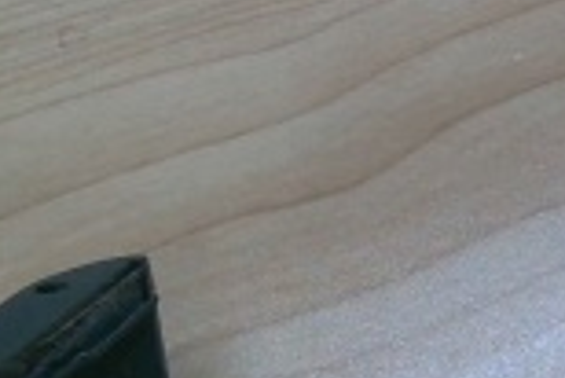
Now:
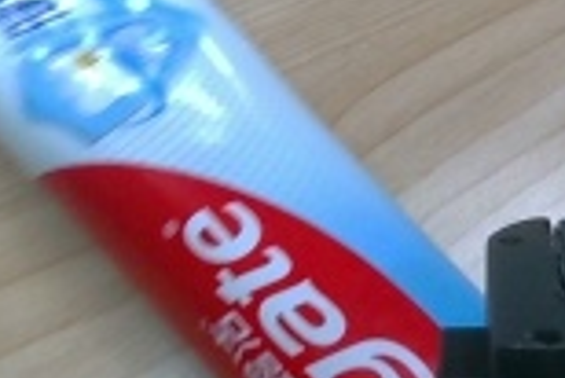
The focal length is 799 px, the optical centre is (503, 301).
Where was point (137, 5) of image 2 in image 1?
out of view
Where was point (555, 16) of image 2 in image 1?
out of view
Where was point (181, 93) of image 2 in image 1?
out of view
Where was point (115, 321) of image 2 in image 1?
out of view
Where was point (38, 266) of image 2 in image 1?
out of view
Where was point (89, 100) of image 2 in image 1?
out of view
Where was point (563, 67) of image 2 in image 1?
out of view
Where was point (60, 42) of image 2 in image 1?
out of view
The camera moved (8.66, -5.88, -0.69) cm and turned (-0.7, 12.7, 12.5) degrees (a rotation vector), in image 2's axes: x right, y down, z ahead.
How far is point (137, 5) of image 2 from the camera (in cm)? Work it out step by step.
Match in image 1: out of view, so can't triangulate
Depth by eye: about 13.8 cm
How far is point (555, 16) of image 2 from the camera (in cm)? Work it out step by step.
Match in image 1: out of view, so can't triangulate
Depth by eye: about 18.0 cm
